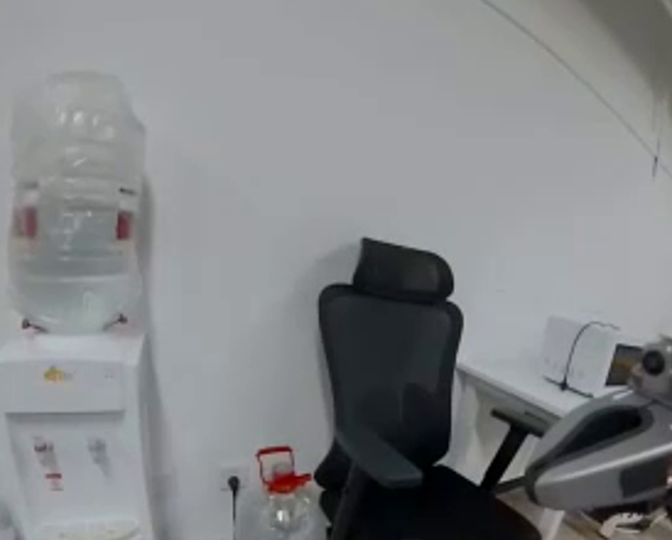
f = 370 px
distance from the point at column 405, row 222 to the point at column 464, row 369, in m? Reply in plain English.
Looks like 0.60 m.
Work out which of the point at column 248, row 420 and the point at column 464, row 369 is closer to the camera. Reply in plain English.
Should be the point at column 248, row 420.
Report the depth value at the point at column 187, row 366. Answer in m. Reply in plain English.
About 0.98 m from the camera.
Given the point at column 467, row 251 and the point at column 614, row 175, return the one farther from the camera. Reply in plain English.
The point at column 614, row 175, by depth.
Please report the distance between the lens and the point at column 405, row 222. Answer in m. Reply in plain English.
I'd say 1.23 m.
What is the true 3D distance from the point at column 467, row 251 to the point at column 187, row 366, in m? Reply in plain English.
About 1.02 m, straight-line.
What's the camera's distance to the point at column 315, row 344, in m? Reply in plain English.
Roughly 1.13 m.
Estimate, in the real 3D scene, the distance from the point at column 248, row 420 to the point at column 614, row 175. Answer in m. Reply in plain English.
Roughly 2.14 m.
